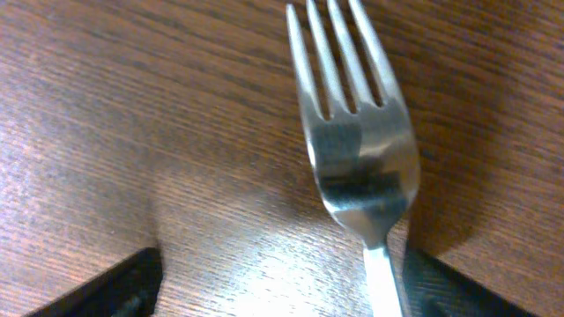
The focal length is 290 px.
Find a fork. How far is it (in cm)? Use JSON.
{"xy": [363, 153], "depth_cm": 7.1}
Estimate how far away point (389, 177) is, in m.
0.072
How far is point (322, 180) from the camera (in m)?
0.072
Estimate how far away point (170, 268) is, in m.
0.098
